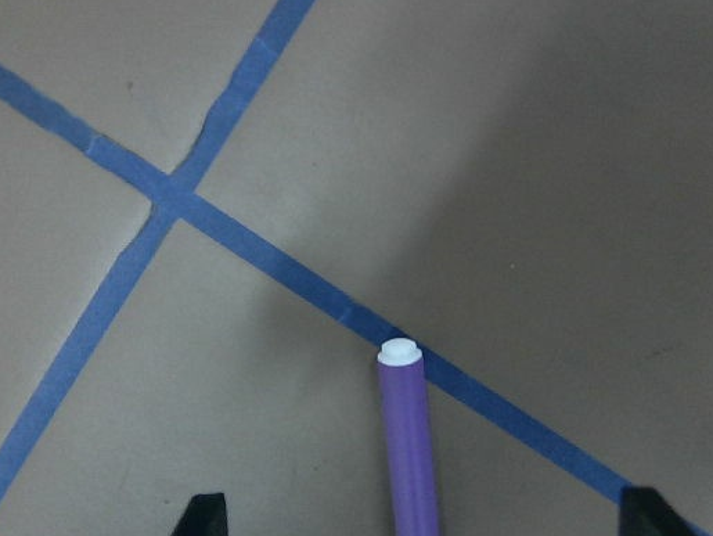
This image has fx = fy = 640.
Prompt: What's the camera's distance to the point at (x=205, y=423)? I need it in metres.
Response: 0.233 m

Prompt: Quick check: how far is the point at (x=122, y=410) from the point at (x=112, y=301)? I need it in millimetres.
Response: 41 mm

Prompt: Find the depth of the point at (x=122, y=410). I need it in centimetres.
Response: 23.3 cm

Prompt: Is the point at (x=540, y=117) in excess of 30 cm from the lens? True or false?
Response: false

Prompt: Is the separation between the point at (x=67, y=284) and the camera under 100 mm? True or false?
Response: false

